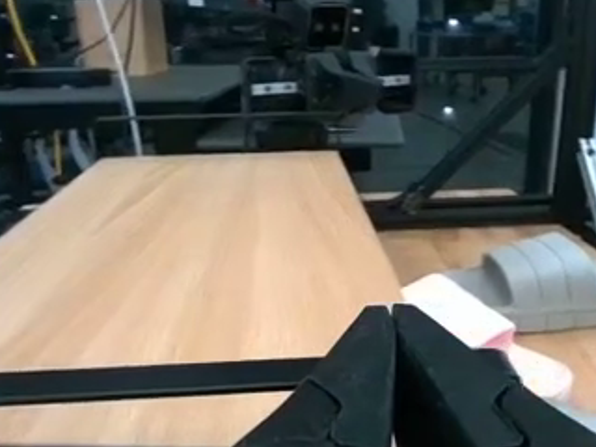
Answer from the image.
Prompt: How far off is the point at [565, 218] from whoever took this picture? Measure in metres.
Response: It's about 0.78m away.

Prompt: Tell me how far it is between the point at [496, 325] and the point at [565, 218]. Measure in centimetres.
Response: 43cm

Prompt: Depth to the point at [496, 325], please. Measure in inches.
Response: That's 17in.

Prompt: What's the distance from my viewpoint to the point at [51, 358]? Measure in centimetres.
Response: I'd say 21cm.

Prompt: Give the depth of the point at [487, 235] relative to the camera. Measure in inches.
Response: Looks like 30in.

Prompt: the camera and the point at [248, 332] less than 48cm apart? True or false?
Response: True

